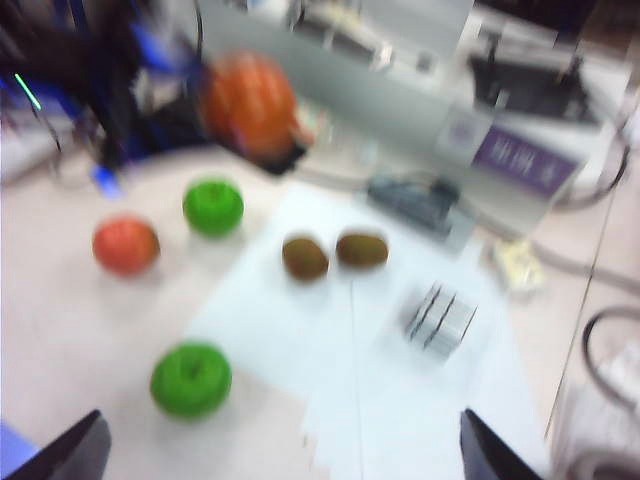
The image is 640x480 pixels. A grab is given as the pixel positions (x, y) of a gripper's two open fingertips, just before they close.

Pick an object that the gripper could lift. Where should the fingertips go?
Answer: [[281, 280], [326, 247]]

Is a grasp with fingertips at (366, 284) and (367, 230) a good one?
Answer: Yes

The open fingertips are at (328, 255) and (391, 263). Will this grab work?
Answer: Yes

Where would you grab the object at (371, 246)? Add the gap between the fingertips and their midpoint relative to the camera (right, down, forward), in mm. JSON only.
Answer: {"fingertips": [[329, 252], [390, 256]], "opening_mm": 86, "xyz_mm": [47, 22, 622]}

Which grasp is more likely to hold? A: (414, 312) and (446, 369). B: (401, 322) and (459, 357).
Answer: B

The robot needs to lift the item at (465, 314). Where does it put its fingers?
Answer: [[409, 306], [467, 340]]

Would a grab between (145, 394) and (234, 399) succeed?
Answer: Yes

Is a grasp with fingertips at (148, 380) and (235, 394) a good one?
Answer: Yes

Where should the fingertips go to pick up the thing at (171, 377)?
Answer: [[147, 400], [235, 367]]

